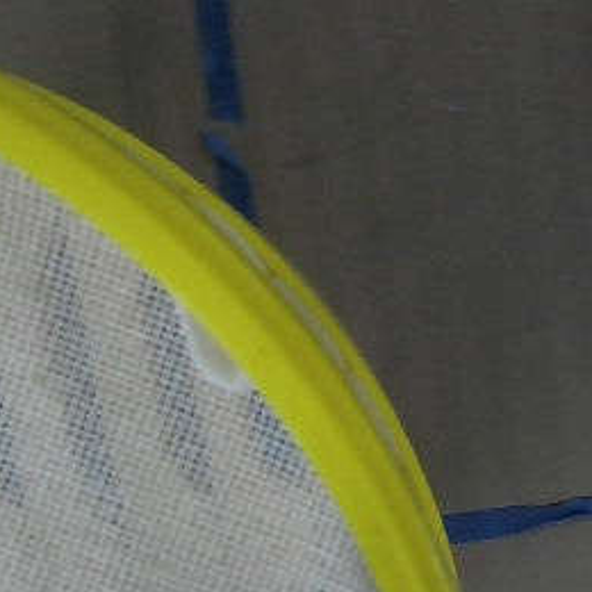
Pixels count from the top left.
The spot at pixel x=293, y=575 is 0.183 metres above the work surface.
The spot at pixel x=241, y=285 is 0.218 metres above the work surface.
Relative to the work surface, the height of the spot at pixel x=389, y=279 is 0.000 metres.
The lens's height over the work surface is 0.323 metres.
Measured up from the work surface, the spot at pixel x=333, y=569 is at 0.184 metres.
